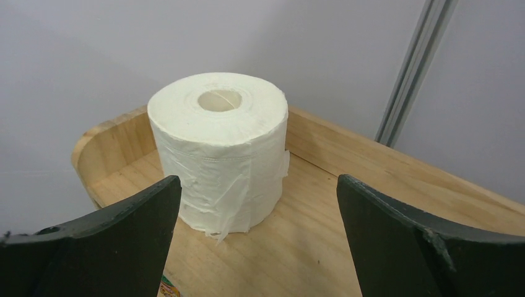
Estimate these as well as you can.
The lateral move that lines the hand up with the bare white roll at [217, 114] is 0.031m left.
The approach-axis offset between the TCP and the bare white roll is 0.062m.
